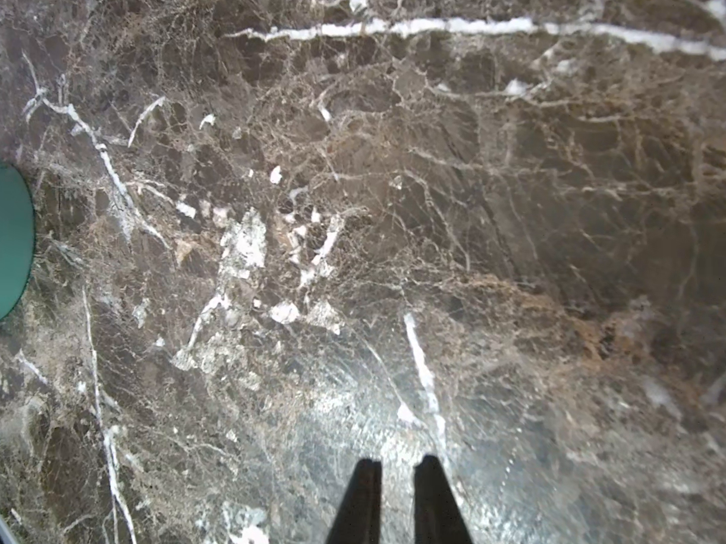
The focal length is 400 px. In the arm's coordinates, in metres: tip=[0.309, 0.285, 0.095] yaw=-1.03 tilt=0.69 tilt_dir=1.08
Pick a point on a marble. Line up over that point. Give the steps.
Marble: pixel (496, 212)
Where the gripper would land: (468, 403)
Offset right in the image ≈ 0.014 m
Offset up in the image ≈ 0.076 m
Image right, in the arm's axes = (cos(yaw), sin(yaw)) = (cos(-1.03), sin(-1.03)) = (0.515, -0.857)
Image up, in the arm's axes = (-sin(yaw), cos(yaw)) = (0.857, 0.515)
Move = offset right × image right + offset up × image up = 0.014 × (0.515, -0.857) + 0.076 × (0.857, 0.515) = (0.072, 0.027) m
Target = tip + move = (0.309, 0.285) + (0.072, 0.027) = (0.381, 0.312) m
Length of the move = √(0.072² + 0.027²) = 0.077 m
Lined up to begin with (within 0.02 m)? 0.077 ≥ 0.02, so no
